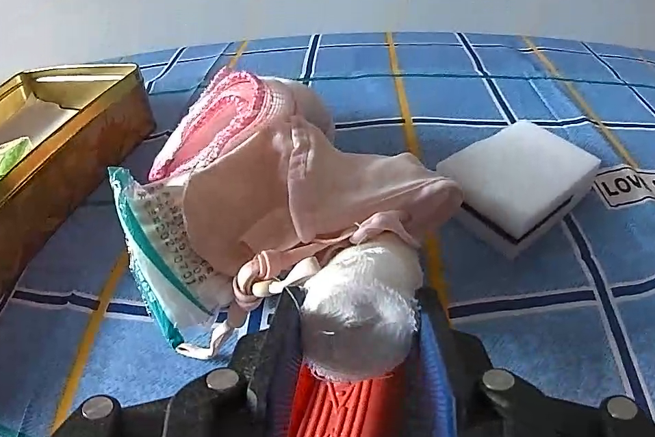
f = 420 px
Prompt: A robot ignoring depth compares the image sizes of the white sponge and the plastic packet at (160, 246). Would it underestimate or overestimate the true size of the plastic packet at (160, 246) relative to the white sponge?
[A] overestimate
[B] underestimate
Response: [A] overestimate

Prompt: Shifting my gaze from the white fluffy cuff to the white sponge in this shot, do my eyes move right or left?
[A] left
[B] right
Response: [B] right

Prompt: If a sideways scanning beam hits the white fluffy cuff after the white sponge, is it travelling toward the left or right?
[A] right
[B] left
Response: [B] left

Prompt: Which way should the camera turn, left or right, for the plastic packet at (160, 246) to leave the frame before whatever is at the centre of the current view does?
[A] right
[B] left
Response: [A] right

